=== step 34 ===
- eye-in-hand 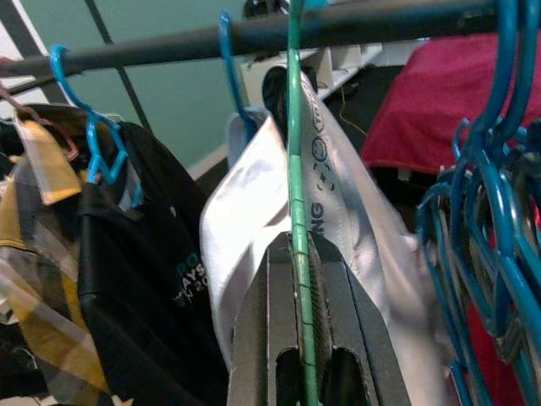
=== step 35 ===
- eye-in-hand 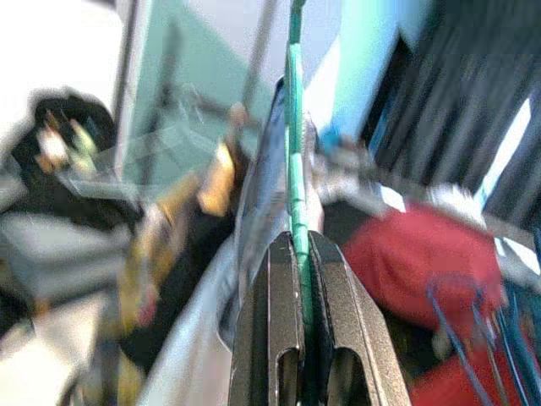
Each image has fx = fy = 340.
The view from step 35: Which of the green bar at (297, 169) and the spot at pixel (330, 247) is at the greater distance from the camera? the green bar at (297, 169)
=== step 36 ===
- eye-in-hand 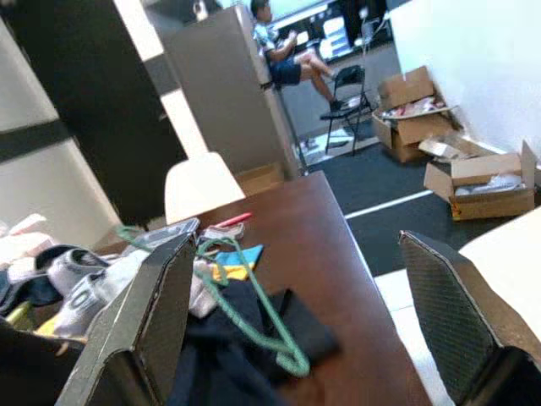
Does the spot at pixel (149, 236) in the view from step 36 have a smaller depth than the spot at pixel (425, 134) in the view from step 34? yes
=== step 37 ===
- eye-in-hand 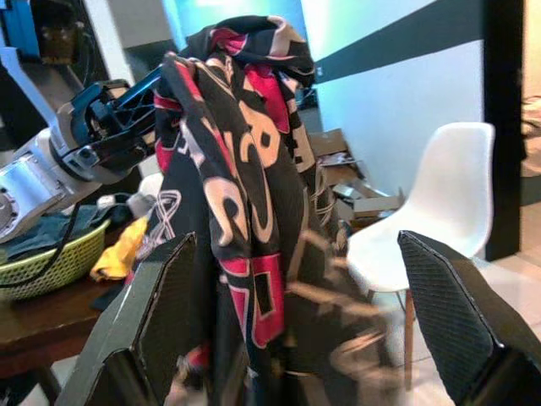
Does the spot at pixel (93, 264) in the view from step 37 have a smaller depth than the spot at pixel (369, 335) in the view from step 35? no
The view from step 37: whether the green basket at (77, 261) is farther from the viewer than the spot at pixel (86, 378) yes
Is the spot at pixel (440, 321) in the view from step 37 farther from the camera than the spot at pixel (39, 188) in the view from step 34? no
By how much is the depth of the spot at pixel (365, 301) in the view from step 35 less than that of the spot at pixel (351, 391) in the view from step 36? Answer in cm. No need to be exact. 18 centimetres
